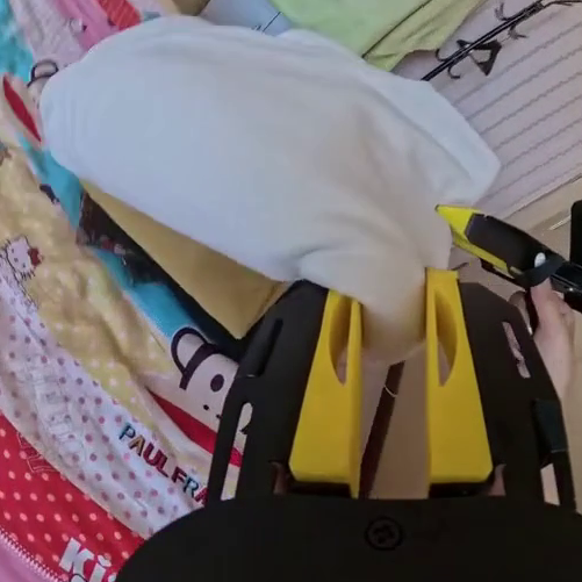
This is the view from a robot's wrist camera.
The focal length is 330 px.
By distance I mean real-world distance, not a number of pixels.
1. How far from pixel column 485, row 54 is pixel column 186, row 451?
170.1 cm
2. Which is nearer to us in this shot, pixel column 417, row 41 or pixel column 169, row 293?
pixel column 169, row 293
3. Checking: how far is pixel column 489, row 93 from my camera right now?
122.6 cm
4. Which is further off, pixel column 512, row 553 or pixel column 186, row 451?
pixel column 186, row 451
